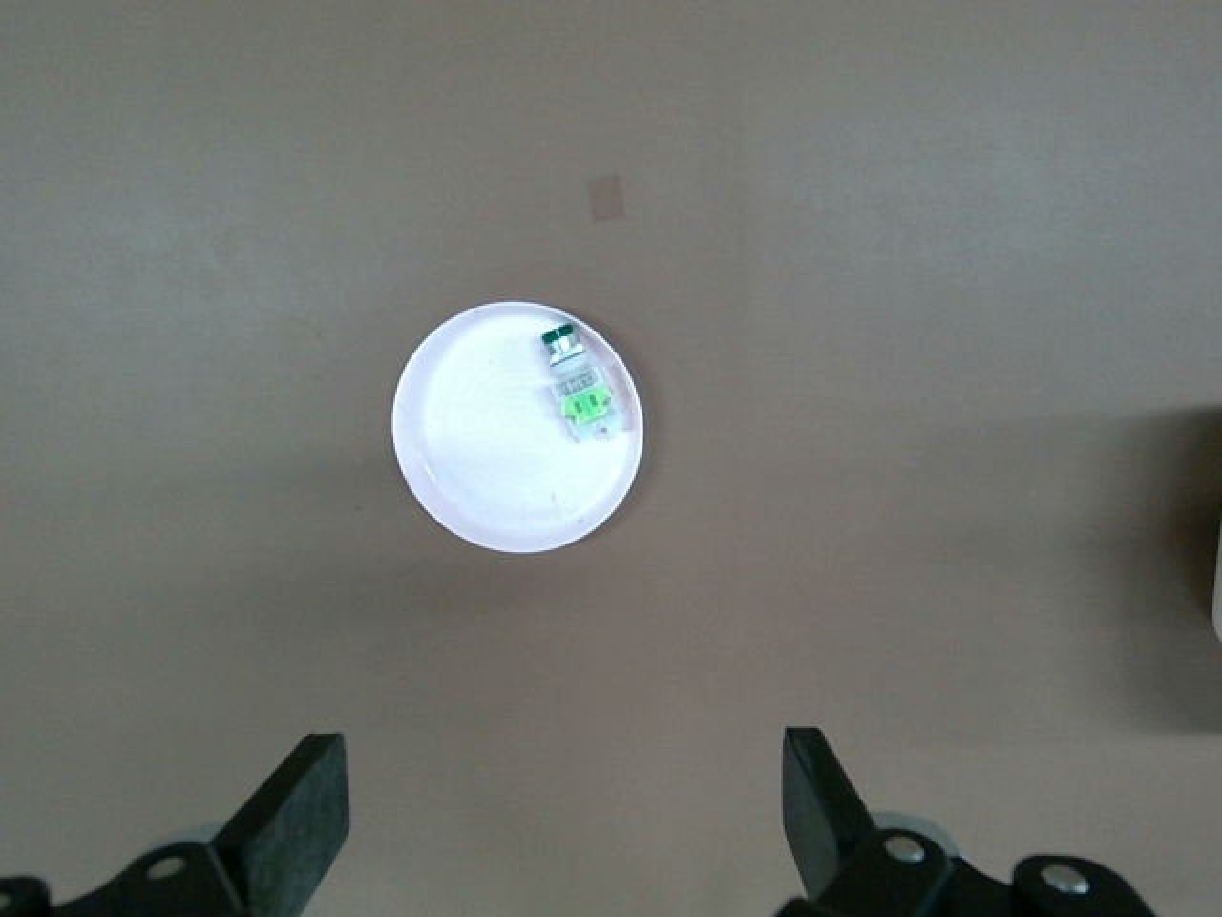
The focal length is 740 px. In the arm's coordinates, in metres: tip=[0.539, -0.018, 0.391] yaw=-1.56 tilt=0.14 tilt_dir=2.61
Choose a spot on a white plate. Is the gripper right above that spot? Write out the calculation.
White plate: pixel (493, 463)
Where the gripper would land: (639, 445)
Gap right in the image ≈ -0.111 m
Gap up in the image ≈ -0.017 m
Image right, in the arm's axes = (cos(yaw), sin(yaw)) = (cos(-1.56), sin(-1.56)) = (0.011, -1.000)
Image up, in the arm's axes = (-sin(yaw), cos(yaw)) = (1.000, 0.011)
Move = gap right × image right + gap up × image up = -0.111 × (0.011, -1.000) + (-0.017) × (1.000, 0.011) = (-0.018, 0.111) m
Target = tip + move = (0.539, -0.018) + (-0.018, 0.111) = (0.521, 0.093) m
Length of the move = √((-0.018)² + 0.111²) = 0.112 m
Lined up (within 0.02 m)? 0.112 ≥ 0.02, so no
